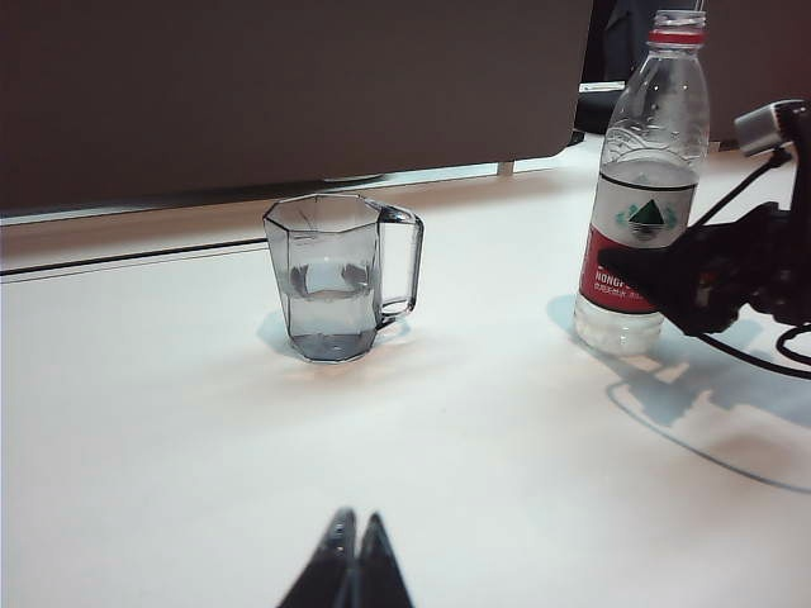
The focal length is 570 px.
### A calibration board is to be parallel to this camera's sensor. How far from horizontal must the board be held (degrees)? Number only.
61

